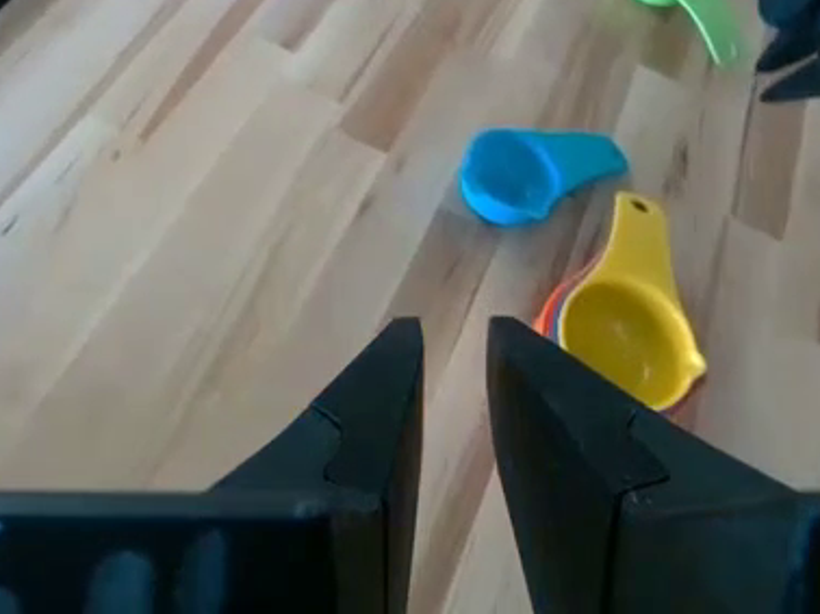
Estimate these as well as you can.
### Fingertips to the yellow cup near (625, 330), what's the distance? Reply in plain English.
Straight-line range from the fingertips to the yellow cup near (625, 330): 29.3 cm.

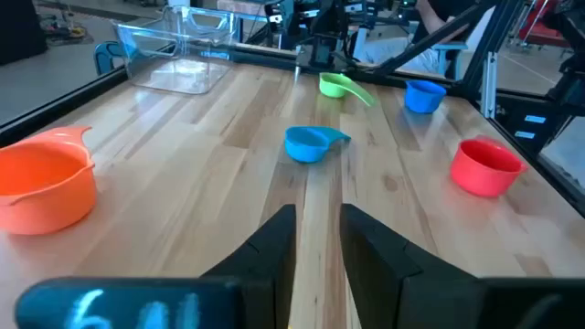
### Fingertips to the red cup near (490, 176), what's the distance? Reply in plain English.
Straight-line range from the fingertips to the red cup near (490, 176): 34.6 cm.

